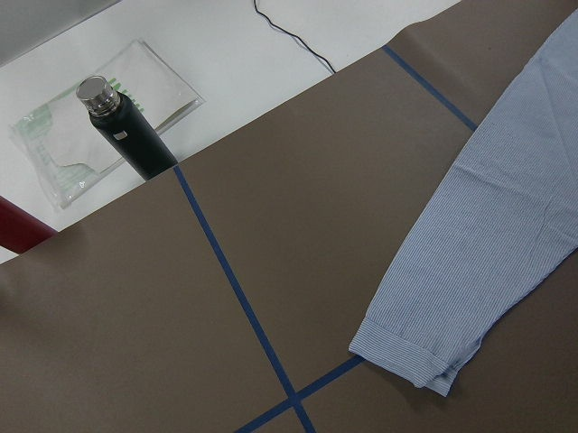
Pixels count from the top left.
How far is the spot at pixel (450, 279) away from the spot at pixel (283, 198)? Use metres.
0.248 metres
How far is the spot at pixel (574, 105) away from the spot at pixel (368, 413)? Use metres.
0.500 metres
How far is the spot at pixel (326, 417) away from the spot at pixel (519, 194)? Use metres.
0.365 metres
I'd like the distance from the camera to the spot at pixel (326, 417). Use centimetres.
46.5 centimetres
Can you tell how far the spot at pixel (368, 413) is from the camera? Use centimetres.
45.8 centimetres
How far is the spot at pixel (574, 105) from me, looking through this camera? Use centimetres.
58.1 centimetres
